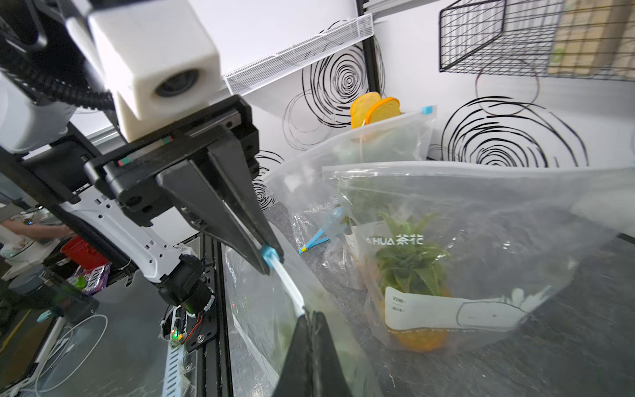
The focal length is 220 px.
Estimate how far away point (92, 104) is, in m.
0.153
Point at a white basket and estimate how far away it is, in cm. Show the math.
Location: (252, 76)
Opposite edges: (228, 87), (372, 23)
Size in pixels = √((372 − 228)² + (87 − 23)²) = 158 px
Real size ≈ 46.4 cm
Depth = focal length × real size ÷ size in pixels = 220 × 46.4 ÷ 158 = 64.6 cm
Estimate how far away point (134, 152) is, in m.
0.126
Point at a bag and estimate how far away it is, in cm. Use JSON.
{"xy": [475, 237], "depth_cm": 20.3}
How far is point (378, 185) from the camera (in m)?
0.230
